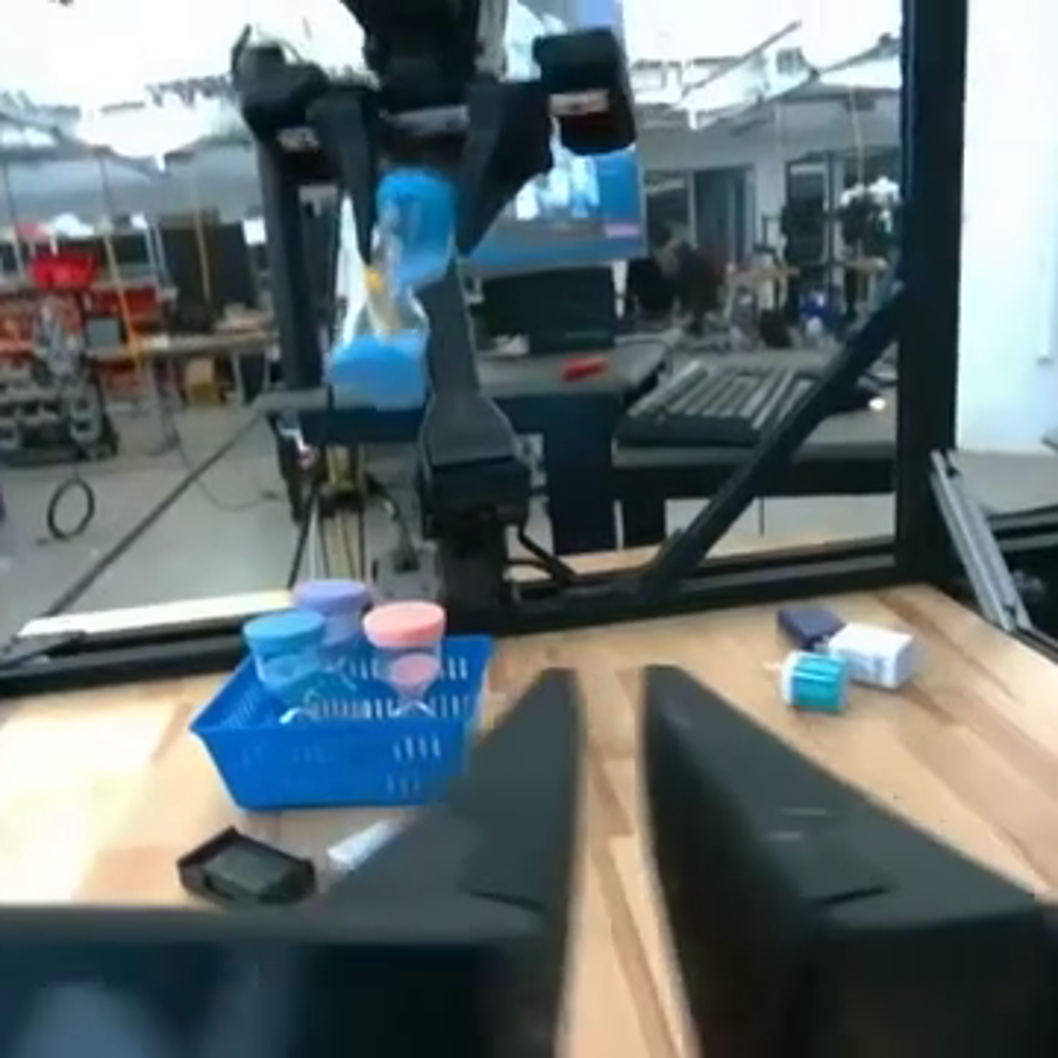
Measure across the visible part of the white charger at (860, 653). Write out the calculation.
True span ≈ 6.0 cm
Endpoints: (824, 646), (919, 665)
Span in pixels = √((919 - 824)² + (665 - 646)²) = 97 px
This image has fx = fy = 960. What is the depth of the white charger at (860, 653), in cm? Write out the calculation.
Depth = focal length × true span / span in pixels = 960 × 6.0 / 97 = 59.4 cm
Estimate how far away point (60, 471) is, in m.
5.170
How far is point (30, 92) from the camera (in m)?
4.454
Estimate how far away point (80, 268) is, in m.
4.702
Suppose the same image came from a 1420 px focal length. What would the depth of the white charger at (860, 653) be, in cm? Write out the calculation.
Depth = focal length × true span / span in pixels = 1420 × 6.0 / 97 = 87.8 cm
